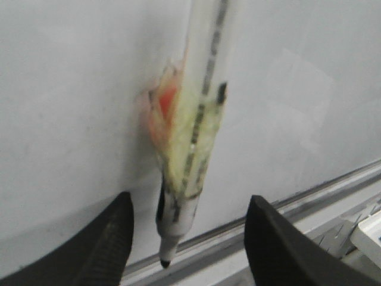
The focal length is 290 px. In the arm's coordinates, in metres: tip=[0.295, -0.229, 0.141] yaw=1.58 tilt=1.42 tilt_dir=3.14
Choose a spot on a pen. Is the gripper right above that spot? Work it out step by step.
Pen: pixel (199, 119)
Where the gripper would land: (189, 214)
Gap right in the picture ≈ -0.004 m
Gap up in the picture ≈ -0.007 m (measured parallel to the ground, though from here the point appears above the landing spot)
Picture right, in the arm's axes = (cos(yaw), sin(yaw)) = (cos(1.58), sin(1.58)) = (-0.009, 1.000)
Picture up, in the arm's axes = (-sin(yaw), cos(yaw)) = (-1.000, -0.009)
Move = gap right × picture right + gap up × picture up = -0.004 × (-0.009, 1.000) + (-0.007) × (-1.000, -0.009) = (0.007, -0.004) m
Target = tip + move = (0.295, -0.229) + (0.007, -0.004) = (0.302, -0.233) m
Distance to move = √(0.007² + (-0.004)²) = 0.008 m
Lined up (within 0.02 m)? 0.008 < 0.02, so yes
